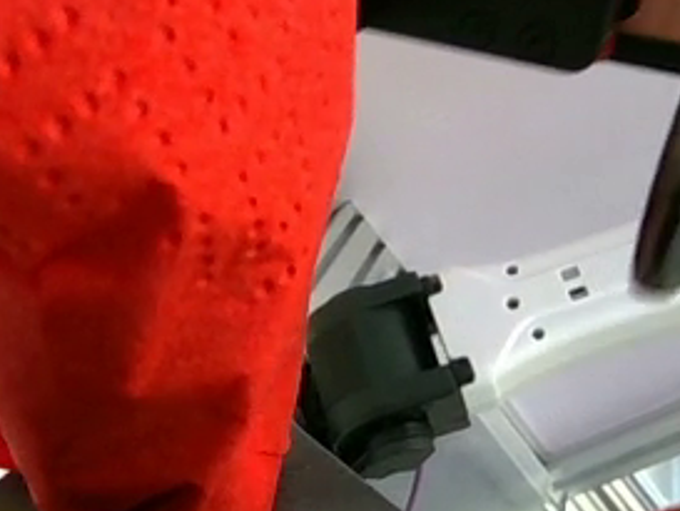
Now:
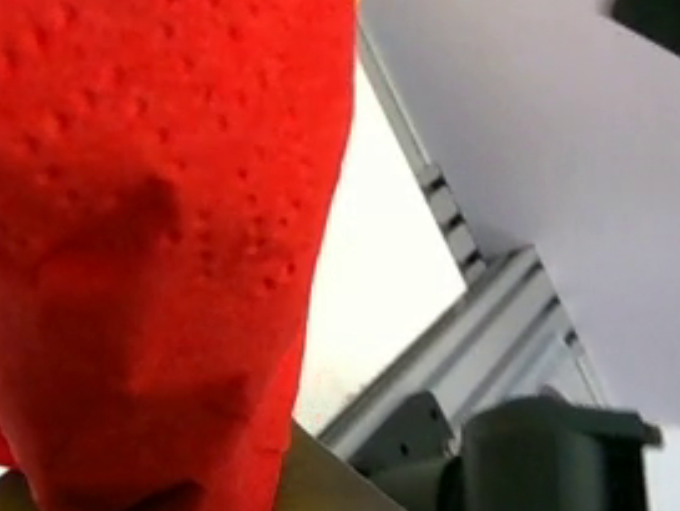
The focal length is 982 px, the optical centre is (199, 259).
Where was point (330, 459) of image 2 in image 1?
on the gripper
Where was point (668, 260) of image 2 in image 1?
[463, 186]
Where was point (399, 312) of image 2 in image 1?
hidden
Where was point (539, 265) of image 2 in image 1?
[359, 217]
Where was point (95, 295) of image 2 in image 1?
moved
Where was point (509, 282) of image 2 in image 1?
[335, 234]
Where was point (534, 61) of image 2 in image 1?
hidden
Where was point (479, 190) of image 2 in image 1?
hidden
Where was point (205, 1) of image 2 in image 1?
moved
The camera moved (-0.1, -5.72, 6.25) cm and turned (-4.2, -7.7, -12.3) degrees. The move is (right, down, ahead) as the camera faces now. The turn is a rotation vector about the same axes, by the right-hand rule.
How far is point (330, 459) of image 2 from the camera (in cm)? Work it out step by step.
Same point in image 1: it moves with the camera, so can't triangulate
Depth by eye ≈ 10.2 cm
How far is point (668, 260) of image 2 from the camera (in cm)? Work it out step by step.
Same point in image 1: (463, 186)
Lens distortion: small
With the camera's turn undone = (463, 186) rotated by (4.2, 7.7, 12.3) degrees = (630, 184)
Disparity in y = 184 - 260 = -76 px
Pixels from centre = 184 - 259 = -75 px
Depth = (focal length × move down - pixels from centre × move ahead) / disparity = (982 × (-5.72) - (-75) × 6.25) / (-76) = (-5617.04 - (-468.75)) / (-76) = -5148.29 / (-76) = 67.7 cm
